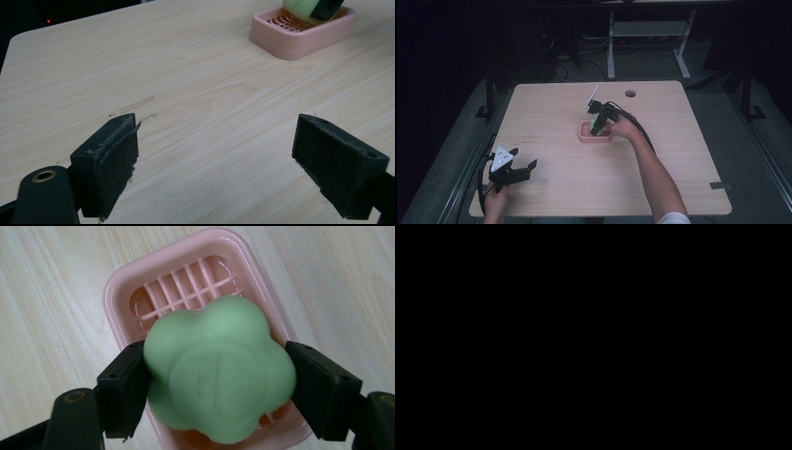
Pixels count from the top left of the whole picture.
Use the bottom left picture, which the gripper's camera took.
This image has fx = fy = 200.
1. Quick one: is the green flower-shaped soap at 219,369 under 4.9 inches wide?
yes
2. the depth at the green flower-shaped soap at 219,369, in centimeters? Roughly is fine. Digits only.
7
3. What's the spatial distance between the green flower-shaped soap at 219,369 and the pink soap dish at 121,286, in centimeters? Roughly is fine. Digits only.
7
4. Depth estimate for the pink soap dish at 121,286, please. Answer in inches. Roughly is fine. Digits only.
4
